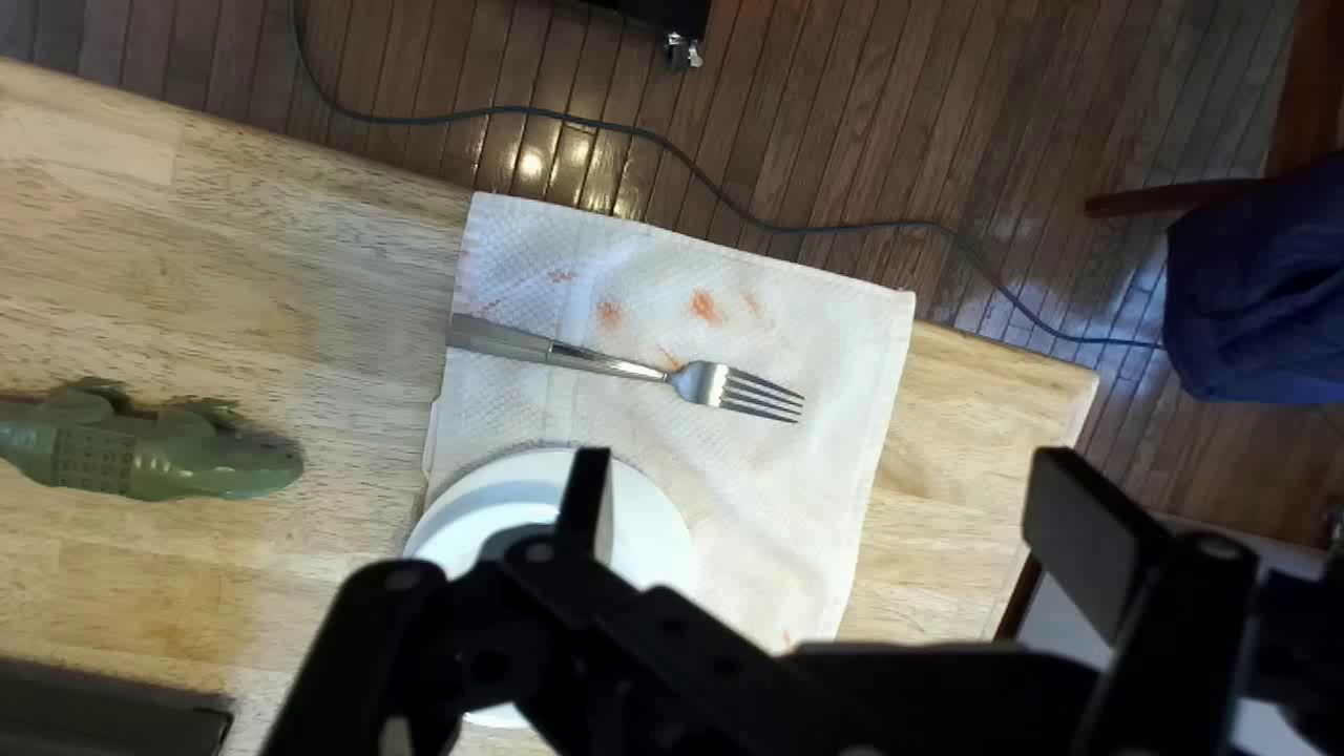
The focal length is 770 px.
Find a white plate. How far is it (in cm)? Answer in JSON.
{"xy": [506, 495], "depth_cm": 41.7}
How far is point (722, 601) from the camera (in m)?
0.498
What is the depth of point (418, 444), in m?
0.439
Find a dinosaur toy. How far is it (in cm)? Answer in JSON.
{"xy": [86, 444], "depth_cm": 35.7}
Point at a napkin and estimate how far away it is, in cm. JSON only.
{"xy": [604, 281], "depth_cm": 43.2}
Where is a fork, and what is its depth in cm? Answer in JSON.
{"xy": [711, 384], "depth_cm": 44.5}
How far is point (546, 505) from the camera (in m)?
0.416
